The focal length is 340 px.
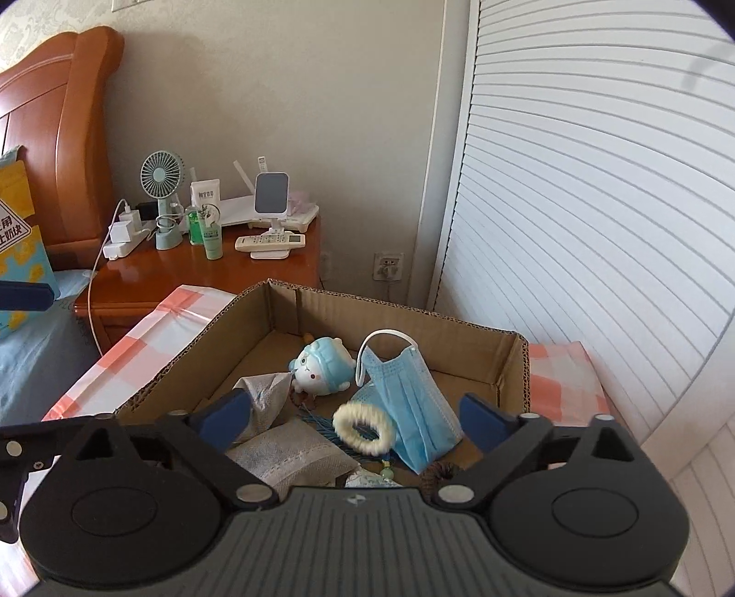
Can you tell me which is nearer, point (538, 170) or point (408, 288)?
point (538, 170)

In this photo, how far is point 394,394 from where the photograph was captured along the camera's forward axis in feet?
0.720

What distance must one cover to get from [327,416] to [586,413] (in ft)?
0.859

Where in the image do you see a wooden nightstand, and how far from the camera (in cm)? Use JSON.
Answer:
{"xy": [193, 271], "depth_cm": 58.7}

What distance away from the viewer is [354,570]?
37mm

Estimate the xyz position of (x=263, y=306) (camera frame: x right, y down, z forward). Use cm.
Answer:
(-9.3, -0.9, 33.7)

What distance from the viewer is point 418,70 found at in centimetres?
66.3

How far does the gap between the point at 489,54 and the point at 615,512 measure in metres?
0.794

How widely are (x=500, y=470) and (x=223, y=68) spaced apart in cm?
89.9

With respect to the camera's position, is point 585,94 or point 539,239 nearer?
point 585,94

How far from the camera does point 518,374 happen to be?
0.814 ft

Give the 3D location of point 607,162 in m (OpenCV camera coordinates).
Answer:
(0.303, -0.185, 0.300)

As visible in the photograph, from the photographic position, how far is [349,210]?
880 mm

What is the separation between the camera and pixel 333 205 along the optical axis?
867 millimetres

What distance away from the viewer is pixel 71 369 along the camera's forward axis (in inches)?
19.25

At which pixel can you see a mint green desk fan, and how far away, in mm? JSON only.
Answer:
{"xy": [162, 177], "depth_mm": 589}

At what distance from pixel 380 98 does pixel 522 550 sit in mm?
871

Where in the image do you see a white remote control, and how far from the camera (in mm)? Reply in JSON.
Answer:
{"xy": [269, 241], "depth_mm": 627}

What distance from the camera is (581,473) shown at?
54 millimetres

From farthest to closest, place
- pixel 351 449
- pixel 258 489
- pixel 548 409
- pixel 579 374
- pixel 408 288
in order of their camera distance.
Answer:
pixel 408 288
pixel 579 374
pixel 548 409
pixel 351 449
pixel 258 489
